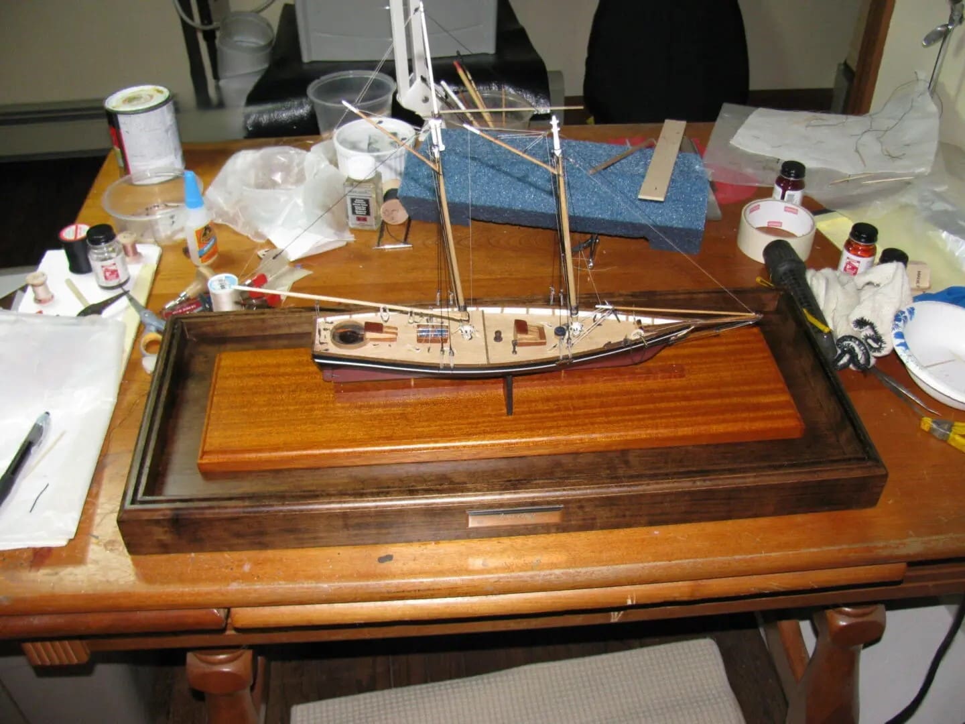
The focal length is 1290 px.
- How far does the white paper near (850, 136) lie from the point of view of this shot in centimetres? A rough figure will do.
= 173
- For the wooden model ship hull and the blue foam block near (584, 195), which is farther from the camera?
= blue foam block
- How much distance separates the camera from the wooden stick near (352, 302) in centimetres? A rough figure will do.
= 130
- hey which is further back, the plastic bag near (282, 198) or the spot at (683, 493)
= plastic bag near (282, 198)
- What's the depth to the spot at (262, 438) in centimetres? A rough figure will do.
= 127
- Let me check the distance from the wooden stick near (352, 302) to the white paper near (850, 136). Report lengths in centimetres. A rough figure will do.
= 79
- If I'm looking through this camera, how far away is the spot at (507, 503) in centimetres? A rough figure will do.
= 121
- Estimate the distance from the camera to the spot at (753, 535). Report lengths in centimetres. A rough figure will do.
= 123
